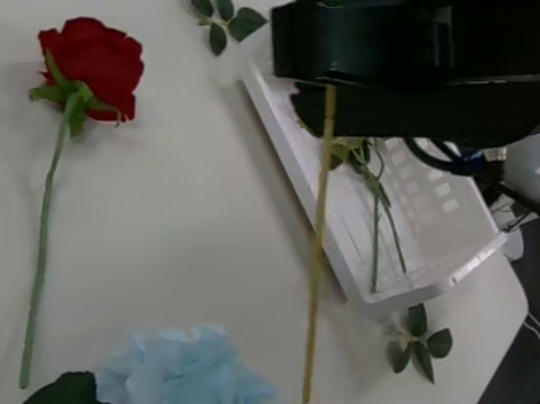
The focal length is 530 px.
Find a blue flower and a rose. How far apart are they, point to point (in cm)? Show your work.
Blue flower: at (201, 396), depth ≈ 33.8 cm
Rose: at (113, 67), depth ≈ 43.9 cm
Gap across the image ≈ 26.0 cm
Depth gap = 43.9 - 33.8 = 10.1 cm
Straight-line distance = √(gap across the image² + depth gap²) = √(26.0² + 10.1²) = 27.9 cm
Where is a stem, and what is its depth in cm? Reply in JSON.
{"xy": [26, 367], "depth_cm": 35.6}
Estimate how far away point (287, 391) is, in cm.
51.3
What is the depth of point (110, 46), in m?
0.44
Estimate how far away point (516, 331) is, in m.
0.94
